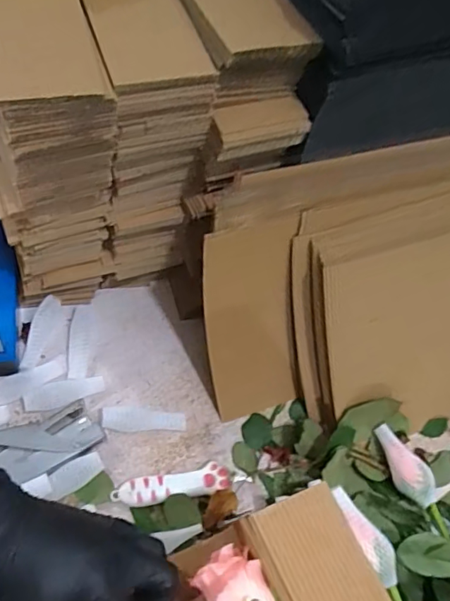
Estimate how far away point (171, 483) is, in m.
0.504
